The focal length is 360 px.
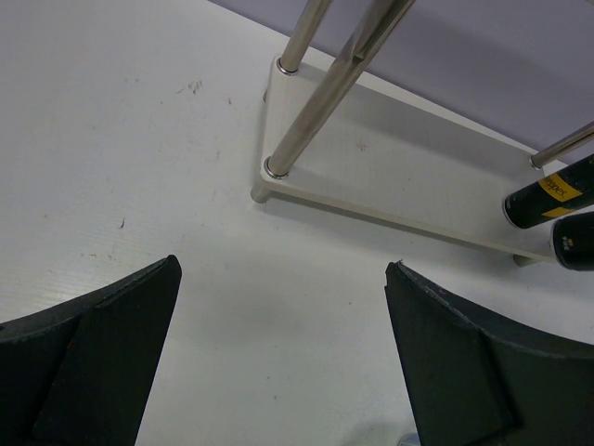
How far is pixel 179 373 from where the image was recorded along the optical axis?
0.351 meters

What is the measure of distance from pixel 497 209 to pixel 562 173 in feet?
0.310

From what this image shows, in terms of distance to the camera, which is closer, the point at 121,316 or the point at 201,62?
the point at 121,316

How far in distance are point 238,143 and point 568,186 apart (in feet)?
1.391

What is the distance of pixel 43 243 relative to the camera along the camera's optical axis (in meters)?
0.346

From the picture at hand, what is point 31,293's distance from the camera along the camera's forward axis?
0.328m

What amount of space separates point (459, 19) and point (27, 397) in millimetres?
648

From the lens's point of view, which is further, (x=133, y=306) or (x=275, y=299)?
(x=275, y=299)

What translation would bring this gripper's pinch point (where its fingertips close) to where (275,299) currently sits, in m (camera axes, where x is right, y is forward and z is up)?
(-0.018, 0.268, -0.067)

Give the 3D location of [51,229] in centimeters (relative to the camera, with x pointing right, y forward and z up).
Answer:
(-24.0, 35.3, -0.4)

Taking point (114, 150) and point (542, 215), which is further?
point (542, 215)

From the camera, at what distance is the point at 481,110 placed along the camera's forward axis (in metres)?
0.690

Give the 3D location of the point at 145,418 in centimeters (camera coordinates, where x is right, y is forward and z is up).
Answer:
(-13.7, 32.7, -17.5)

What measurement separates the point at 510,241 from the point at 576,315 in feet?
0.784

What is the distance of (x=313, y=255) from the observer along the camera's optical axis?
18.02 inches

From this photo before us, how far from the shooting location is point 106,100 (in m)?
0.425

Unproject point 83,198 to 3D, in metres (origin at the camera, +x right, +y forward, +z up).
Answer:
(-0.222, 0.376, 0.028)

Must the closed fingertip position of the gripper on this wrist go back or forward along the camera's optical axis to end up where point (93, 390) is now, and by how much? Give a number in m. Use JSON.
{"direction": "back", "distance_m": 0.061}

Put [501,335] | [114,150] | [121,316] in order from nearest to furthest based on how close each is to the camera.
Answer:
[501,335], [121,316], [114,150]

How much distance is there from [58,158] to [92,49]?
158mm

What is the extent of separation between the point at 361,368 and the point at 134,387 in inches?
14.22

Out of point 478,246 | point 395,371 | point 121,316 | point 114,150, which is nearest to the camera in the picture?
point 121,316

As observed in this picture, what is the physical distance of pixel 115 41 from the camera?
1.506 ft

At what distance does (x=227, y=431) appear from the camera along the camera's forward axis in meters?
0.349

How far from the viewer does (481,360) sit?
0.239ft

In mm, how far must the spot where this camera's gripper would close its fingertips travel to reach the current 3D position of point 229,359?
262

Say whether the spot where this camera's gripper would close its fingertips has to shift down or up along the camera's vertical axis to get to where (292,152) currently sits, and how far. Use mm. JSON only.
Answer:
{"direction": "up", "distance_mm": 90}
